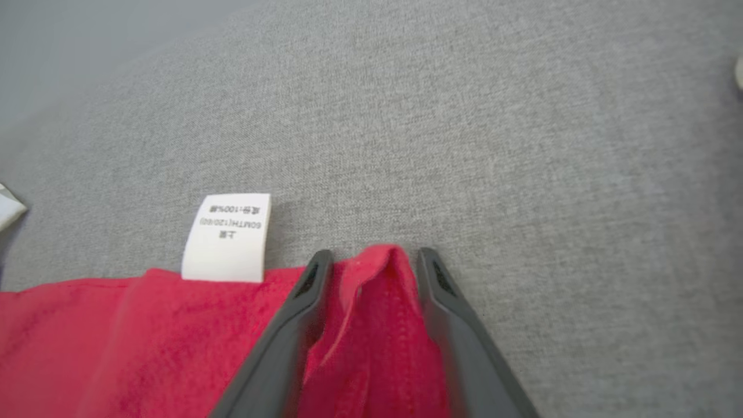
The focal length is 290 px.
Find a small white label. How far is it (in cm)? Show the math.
Location: (225, 244)
Edge pixels: (223, 281), (228, 193)
Apparent span = √((228 - 223)² + (281 - 193)²) = 88 px
Real span ≈ 3.2 cm
Depth = focal length · real span / apparent span = 290 · 3.2 / 88 = 10.5 cm
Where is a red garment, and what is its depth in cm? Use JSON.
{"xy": [127, 347], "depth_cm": 10.4}
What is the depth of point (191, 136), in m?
0.15
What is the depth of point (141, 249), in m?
0.13
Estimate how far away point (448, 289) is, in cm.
8.3
